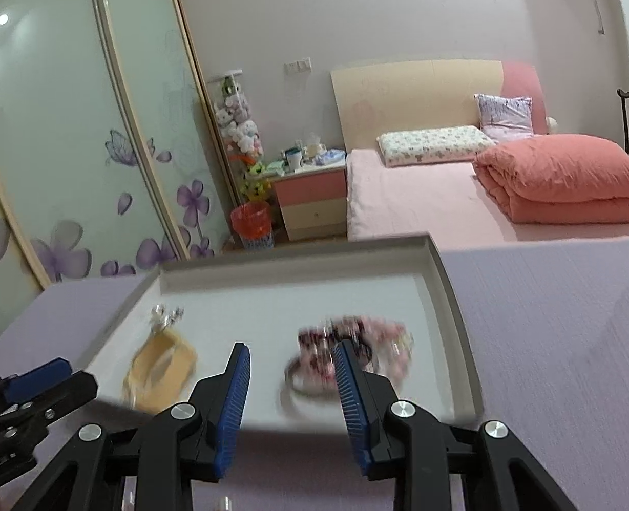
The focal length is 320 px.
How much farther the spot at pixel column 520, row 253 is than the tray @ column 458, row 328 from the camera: 10.5 centimetres.
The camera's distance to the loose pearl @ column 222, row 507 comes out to 13.6 centimetres.
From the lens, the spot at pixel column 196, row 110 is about 186.7 centimetres away.
